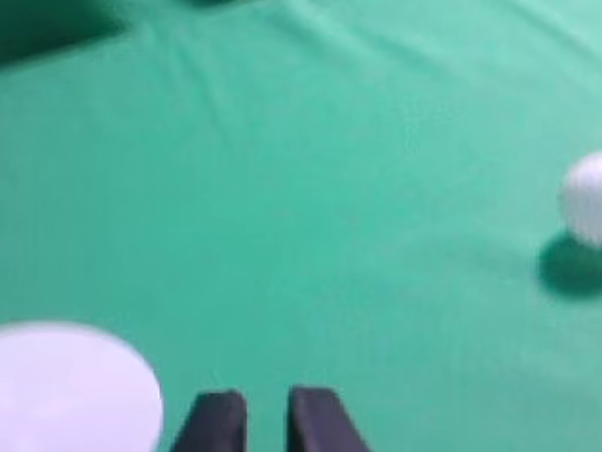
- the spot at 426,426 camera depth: 34.9 cm
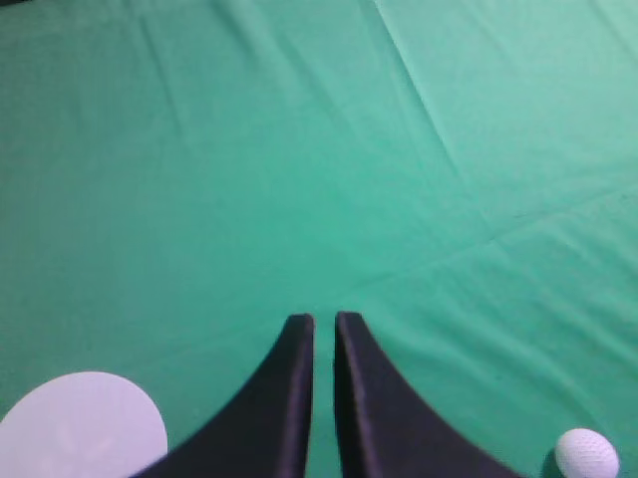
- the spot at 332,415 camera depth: 36.8 cm
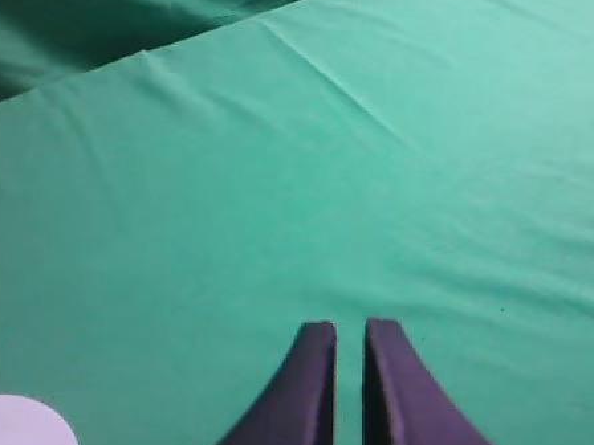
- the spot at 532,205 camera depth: 45.2 cm
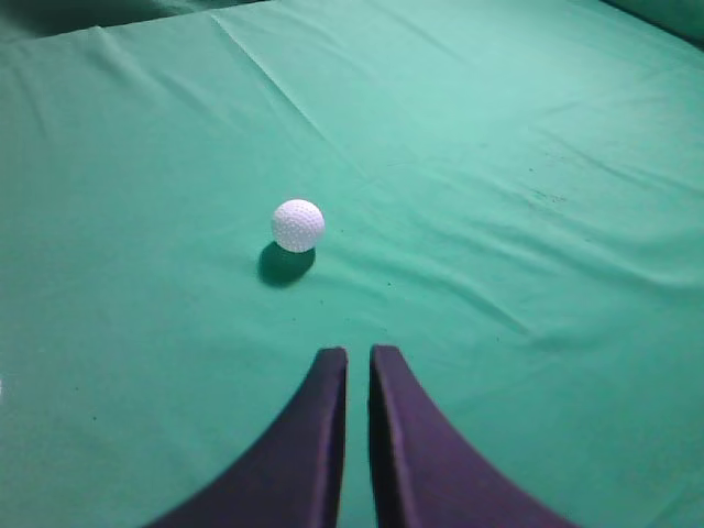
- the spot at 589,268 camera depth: 42.8 cm
